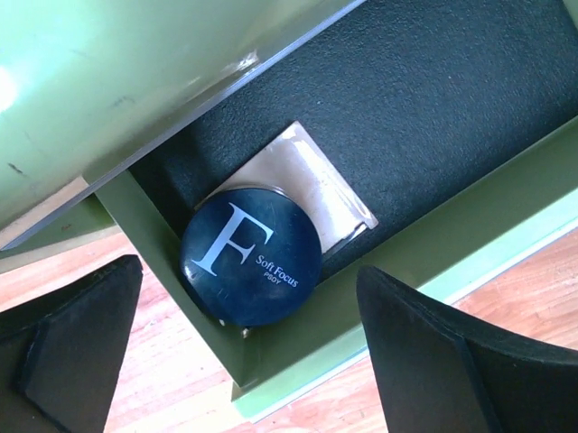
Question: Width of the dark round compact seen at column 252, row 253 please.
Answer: 6.4 cm

